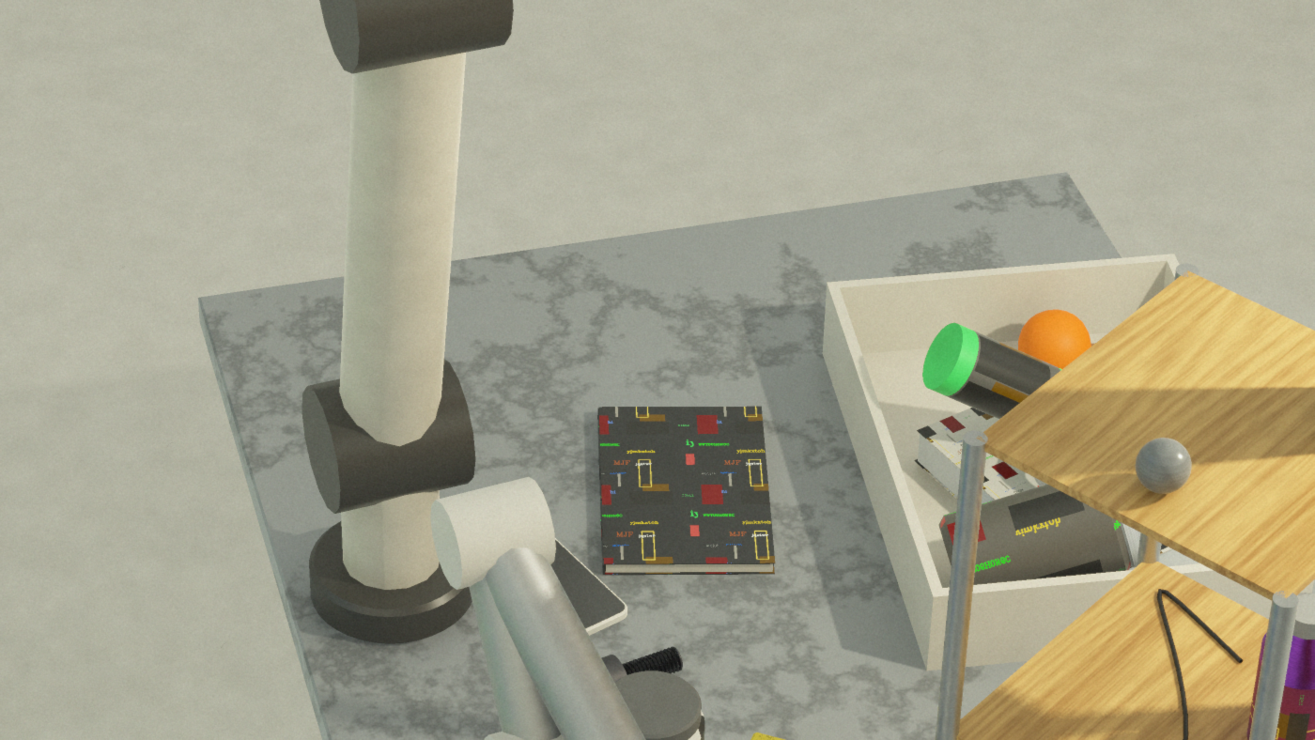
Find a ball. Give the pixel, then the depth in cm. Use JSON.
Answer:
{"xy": [1163, 465], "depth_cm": 218.2}

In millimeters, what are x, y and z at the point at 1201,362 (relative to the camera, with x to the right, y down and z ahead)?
(341, -5, 2308)

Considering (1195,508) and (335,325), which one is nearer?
(1195,508)

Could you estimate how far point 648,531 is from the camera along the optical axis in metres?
2.91

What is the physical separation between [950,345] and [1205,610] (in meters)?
0.47

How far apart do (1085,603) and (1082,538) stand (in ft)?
0.16

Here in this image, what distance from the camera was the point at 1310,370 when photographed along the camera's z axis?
2303 millimetres

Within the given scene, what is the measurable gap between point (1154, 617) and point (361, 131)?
63.0cm

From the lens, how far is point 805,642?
111.43 inches

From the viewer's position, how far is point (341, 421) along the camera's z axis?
2.71 m

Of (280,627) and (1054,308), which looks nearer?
(1054,308)

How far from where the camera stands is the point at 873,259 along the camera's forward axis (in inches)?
127.03

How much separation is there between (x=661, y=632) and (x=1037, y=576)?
0.957 ft

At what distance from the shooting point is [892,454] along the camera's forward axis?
9.495 feet

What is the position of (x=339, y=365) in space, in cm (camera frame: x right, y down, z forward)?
(-26.7, -0.4, 309.1)

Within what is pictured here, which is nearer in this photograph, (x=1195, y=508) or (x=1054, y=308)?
(x=1195, y=508)

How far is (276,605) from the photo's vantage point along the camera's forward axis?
4025 millimetres

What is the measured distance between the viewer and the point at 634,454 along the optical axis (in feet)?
9.80
